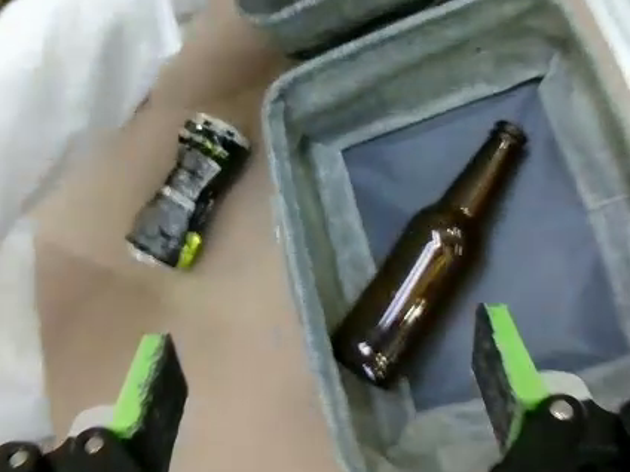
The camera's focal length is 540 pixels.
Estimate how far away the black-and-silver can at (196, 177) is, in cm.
43.0
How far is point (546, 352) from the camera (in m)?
0.325
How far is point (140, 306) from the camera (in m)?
0.472
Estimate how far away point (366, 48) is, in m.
0.354
